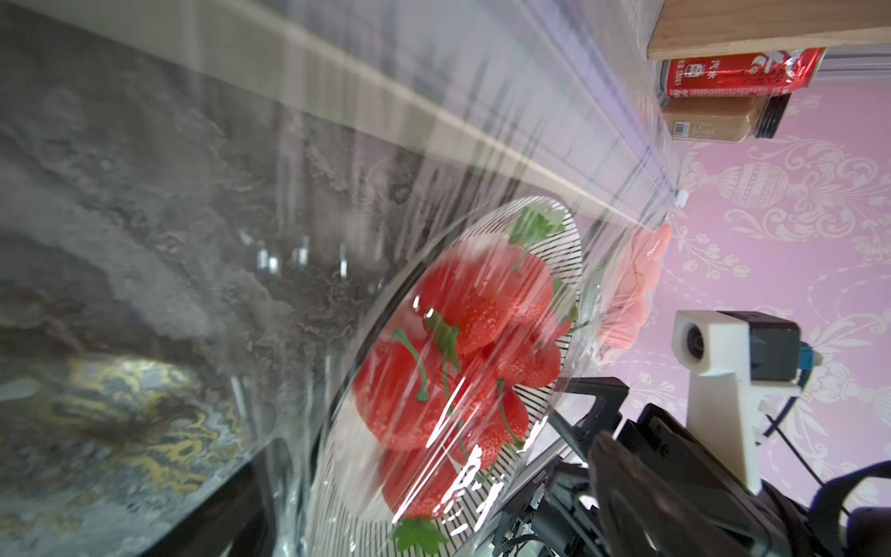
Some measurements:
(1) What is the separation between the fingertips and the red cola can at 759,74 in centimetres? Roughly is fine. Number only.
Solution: 41
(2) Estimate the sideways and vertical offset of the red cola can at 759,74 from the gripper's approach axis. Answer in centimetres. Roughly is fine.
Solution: 29 to the right; 11 up
